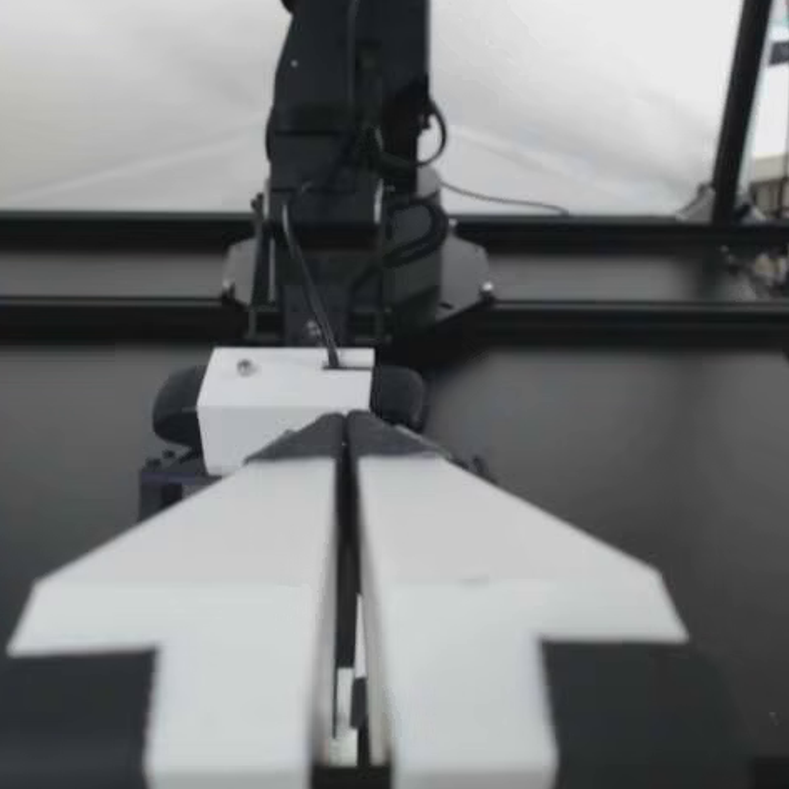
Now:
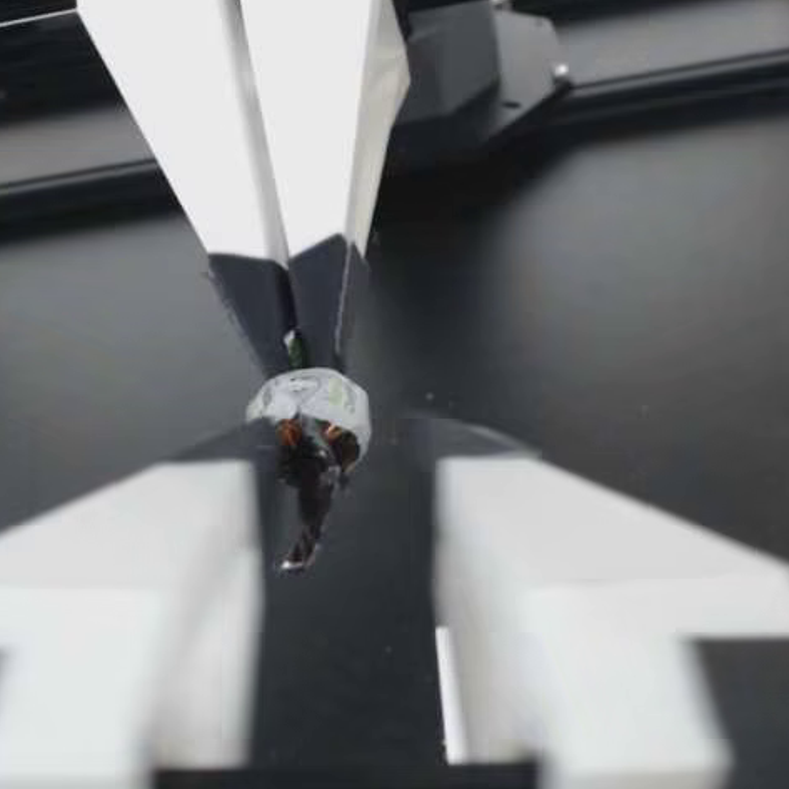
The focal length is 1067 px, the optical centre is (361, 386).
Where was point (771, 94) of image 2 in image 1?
[645, 333]
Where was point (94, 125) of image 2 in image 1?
[101, 264]
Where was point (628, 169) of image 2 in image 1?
[528, 370]
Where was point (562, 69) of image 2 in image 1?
[489, 286]
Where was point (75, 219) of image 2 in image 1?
[78, 335]
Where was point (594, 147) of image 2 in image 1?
[505, 349]
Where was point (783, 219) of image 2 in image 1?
[638, 424]
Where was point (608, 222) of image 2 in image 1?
[507, 406]
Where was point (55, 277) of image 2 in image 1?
[57, 377]
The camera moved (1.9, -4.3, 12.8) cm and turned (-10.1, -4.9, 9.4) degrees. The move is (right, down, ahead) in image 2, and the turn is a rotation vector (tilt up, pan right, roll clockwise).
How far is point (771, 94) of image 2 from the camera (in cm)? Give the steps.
Same point in image 1: (645, 333)
Lens distortion: small
With the camera's turn undone = (645, 333) rotated by (10.1, 4.9, -9.4) degrees = (726, 81)
Parallax in x = 726 - 771 = -45 px
Pixels from centre = 726 - 361 = 365 px
Depth = (focal length × move right - pixels from centre × move ahead) / parallax = (1067 × 1.9 - 365 × 12.8) / (-45) = (2027.3 - 4672) / (-45) = -2644.7 / (-45) = 58.8 cm
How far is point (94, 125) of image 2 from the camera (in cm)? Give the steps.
Same point in image 1: (101, 264)
Lens distortion: small
With the camera's turn undone = (101, 264) rotated by (10.1, 4.9, -9.4) degrees = (157, 110)
Parallax in x = 157 - 94 = 63 px
Pixels from centre = 157 - 361 = -204 px
Depth = (focal length × move right - pixels from centre × move ahead) / parallax = (1067 × 1.9 - (-204) × 12.8) / 63 = (2027.3 - (-2611.2)) / 63 = 4638.5 / 63 = 73.6 cm
